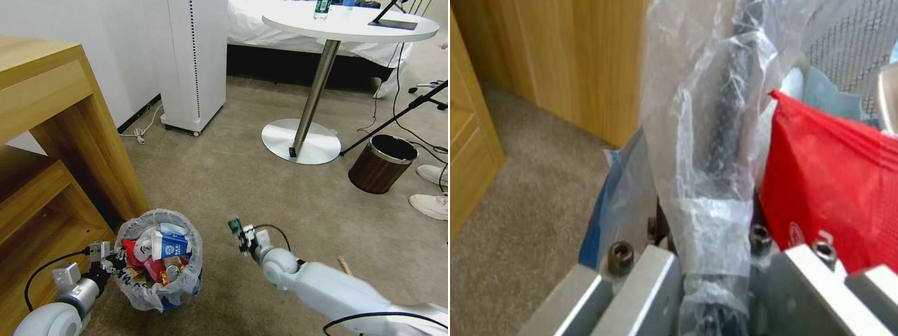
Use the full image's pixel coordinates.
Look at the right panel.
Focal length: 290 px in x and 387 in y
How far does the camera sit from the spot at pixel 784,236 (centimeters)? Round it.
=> 14 centimeters
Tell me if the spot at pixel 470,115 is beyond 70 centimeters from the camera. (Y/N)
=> N
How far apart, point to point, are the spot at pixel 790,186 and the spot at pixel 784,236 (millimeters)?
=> 18 millimeters
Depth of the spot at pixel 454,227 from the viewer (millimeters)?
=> 345 millimeters
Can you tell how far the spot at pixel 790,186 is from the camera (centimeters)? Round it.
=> 13 centimeters
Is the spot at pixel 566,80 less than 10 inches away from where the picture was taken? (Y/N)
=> N
